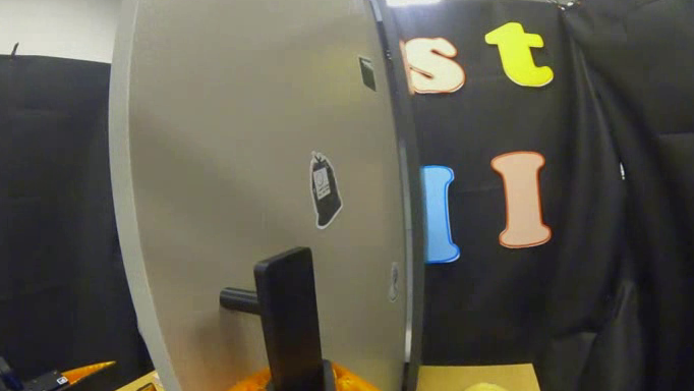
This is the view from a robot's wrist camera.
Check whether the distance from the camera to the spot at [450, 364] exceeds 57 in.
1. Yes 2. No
2
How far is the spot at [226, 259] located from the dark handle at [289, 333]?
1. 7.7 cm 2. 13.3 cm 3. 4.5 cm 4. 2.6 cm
3
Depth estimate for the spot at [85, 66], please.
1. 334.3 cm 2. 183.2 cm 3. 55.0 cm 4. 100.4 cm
4
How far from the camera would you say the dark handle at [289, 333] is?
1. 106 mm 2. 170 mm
1
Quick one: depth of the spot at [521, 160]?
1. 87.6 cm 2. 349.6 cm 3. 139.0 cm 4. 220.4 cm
1
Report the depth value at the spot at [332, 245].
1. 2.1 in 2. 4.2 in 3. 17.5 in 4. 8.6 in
4
